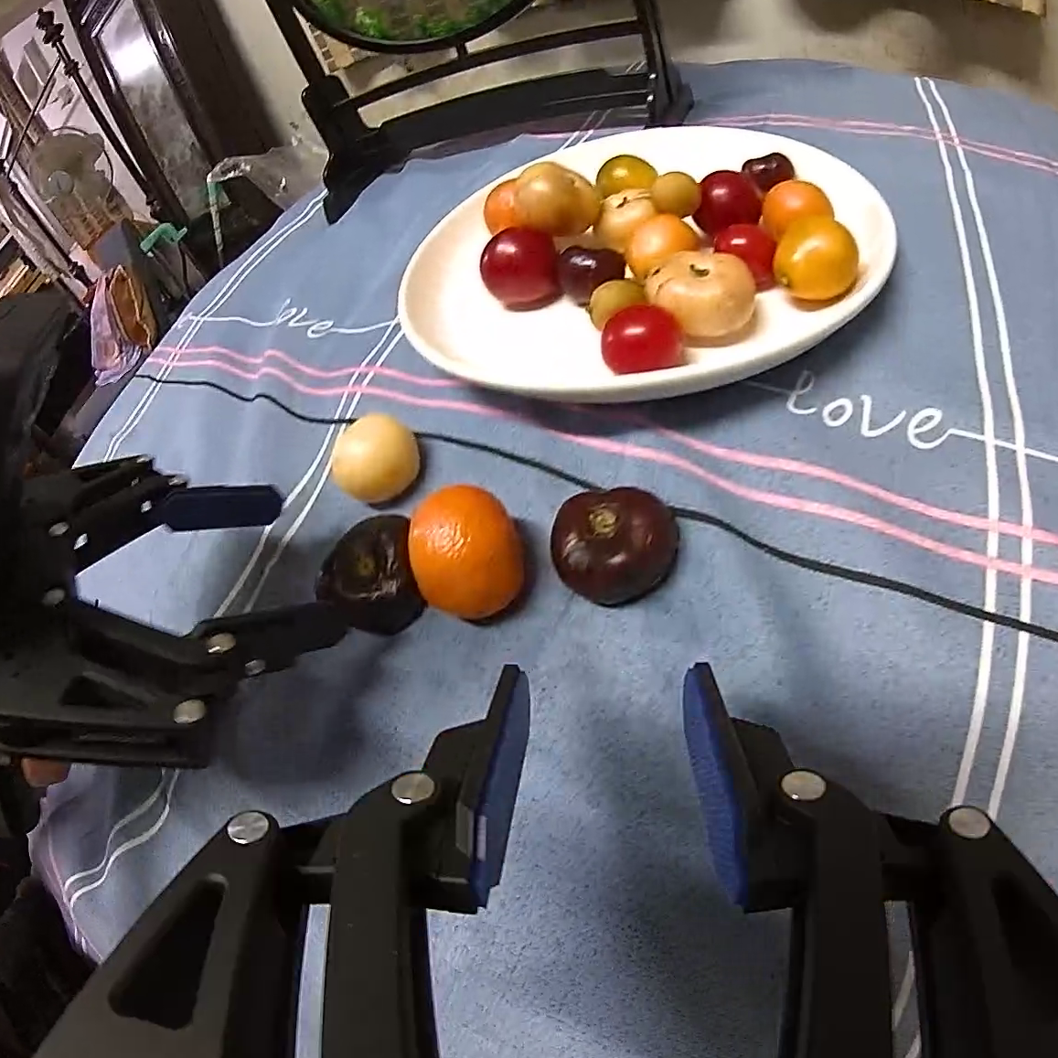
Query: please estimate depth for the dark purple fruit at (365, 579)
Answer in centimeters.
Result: 19 cm
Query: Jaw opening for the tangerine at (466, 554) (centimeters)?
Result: 4 cm
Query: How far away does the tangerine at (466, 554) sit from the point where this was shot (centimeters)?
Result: 17 cm
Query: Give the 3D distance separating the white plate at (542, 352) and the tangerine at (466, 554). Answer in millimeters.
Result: 121 mm
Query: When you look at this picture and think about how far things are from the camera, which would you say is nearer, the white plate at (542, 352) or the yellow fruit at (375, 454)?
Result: The yellow fruit
